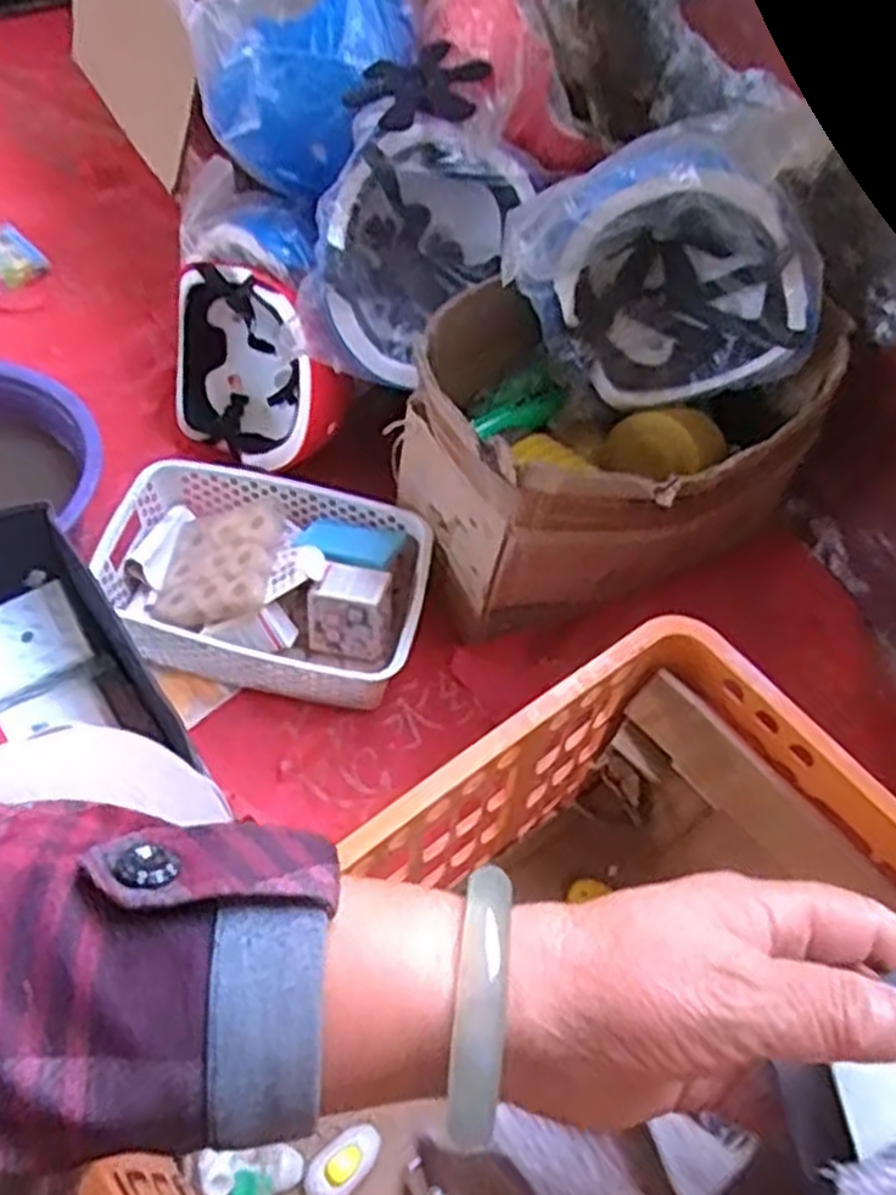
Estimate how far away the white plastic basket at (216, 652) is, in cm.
89.2
